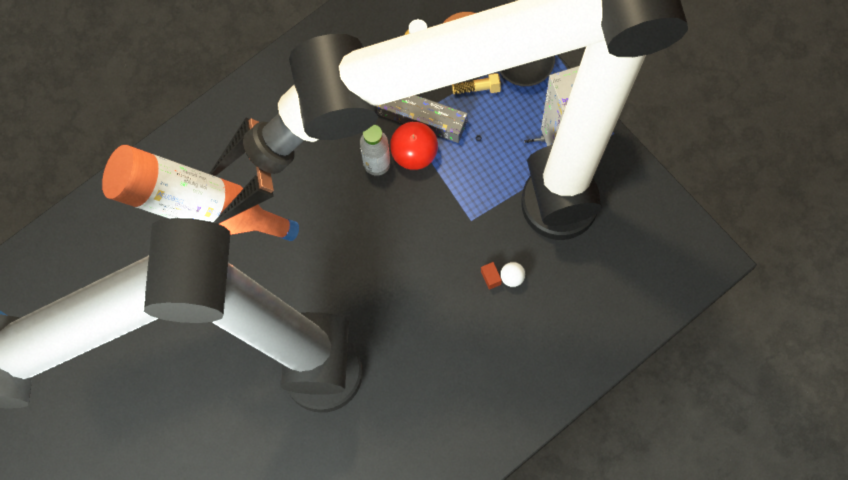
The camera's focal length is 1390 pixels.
Query: How far does the bolt at (479,85) lie from the point of view of this shot?
A) 7.8ft
B) 16.4ft
Result: A
Query: how far away is the bottle at (375,151) from the camera in this shot
A) 3.7ft
B) 7.4ft
C) 14.9ft
D) 1.8ft
Result: B
Query: How much farther away does the point at (13,218) sit than the point at (567,215)?
A) 3.6ft
B) 10.1ft
C) 6.0ft
Result: A
Query: How far is the block at (491,275) to the point at (135,128)?
A) 7.5ft
B) 4.6ft
Result: B
Query: Work out how far the block at (491,275) is from the camera's viewpoint.
A) 7.4ft
B) 3.3ft
C) 5.0ft
Result: A
Query: In three-dimensional space, how far apart are the bolt at (479,85) and the bottle at (375,151)?
A) 0.5ft
B) 0.8ft
Result: B
Query: Okay, the point at (135,128) versus the point at (232,198): which one's closer to the camera?
A) the point at (232,198)
B) the point at (135,128)
Result: A
